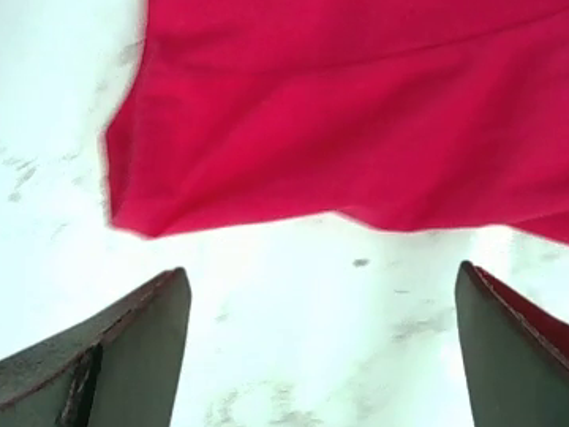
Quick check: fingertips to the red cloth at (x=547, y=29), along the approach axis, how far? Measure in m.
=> 0.162 m
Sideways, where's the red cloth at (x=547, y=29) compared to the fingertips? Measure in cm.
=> right 10.3 cm
